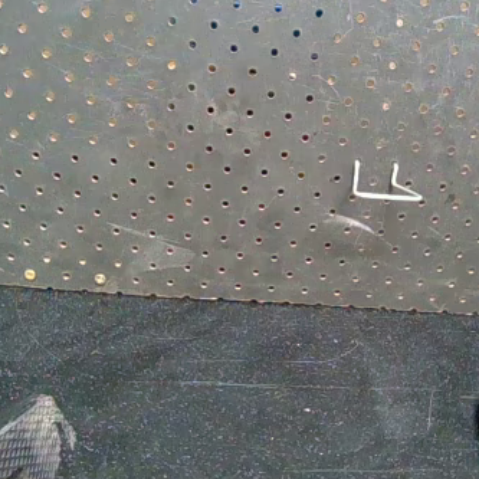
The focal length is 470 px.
The approach-axis offset between the TCP and the pegboard located at (95, 140) is 23.7 cm.
The off-center distance of the pegboard located at (95, 140) from the gripper centerline is 13.5 cm left.
